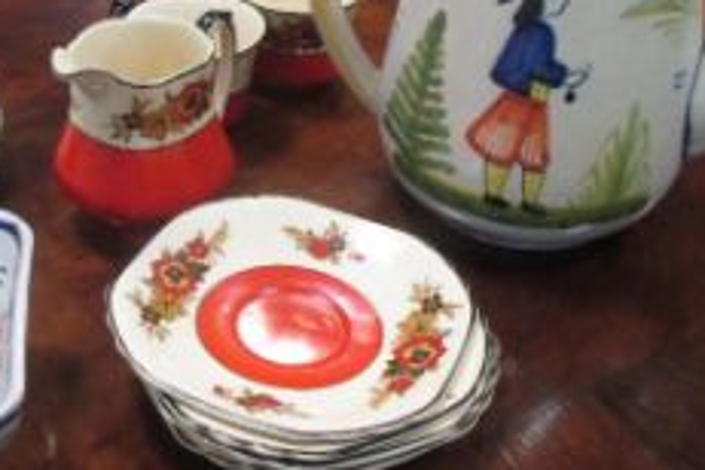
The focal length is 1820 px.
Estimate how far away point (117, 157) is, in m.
0.739
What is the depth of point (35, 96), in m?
0.858
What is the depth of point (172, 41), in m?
0.782
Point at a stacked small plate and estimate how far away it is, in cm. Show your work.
Pixel: (303, 340)
Edges: (108, 294), (495, 383)
Size in pixels = sqrt((495 - 108)^2 + (383 - 294)^2) = 397 px
Real size: about 15.1 cm
Depth = focal length * real size / size in pixels = 1820 * 15.1 / 397 = 69.2 cm
